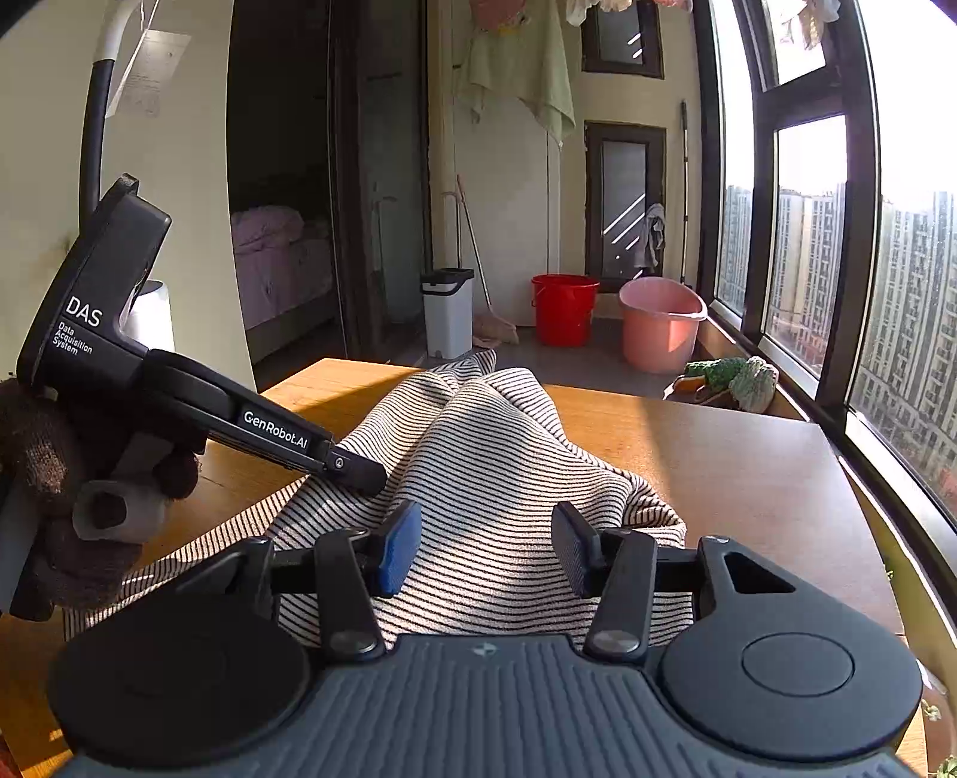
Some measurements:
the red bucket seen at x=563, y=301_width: 0.3 metres
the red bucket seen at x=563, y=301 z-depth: 2.0 metres
